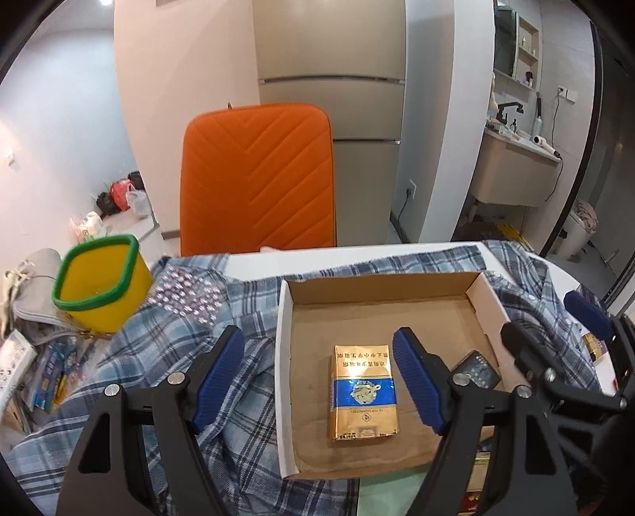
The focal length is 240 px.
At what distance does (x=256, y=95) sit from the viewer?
1.03 metres

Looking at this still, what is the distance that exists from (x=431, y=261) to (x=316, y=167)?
0.878ft

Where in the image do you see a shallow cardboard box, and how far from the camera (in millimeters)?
(381, 288), 257 millimeters

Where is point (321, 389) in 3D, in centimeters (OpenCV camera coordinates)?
(0.5, 11.2, 20.0)

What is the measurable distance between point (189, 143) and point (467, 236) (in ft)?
5.72

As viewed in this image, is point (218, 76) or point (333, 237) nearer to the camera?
point (333, 237)

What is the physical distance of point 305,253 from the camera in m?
0.35

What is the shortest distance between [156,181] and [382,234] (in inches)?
56.02

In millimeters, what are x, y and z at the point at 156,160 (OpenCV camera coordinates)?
(-993, -646, 1175)

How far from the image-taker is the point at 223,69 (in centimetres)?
89.0

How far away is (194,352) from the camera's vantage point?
20.9cm

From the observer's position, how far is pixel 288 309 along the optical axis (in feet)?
0.78

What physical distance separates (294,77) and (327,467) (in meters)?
0.92

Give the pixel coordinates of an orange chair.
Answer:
(258, 179)

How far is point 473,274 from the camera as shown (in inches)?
9.97

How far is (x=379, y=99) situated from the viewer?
0.69 metres

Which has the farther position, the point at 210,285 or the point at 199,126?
the point at 199,126

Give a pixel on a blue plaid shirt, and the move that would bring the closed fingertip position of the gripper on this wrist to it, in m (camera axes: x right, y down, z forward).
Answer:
(167, 357), offset (-0.141, 0.053, 0.058)

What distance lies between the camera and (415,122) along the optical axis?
1065 millimetres

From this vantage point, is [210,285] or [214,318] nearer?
[214,318]
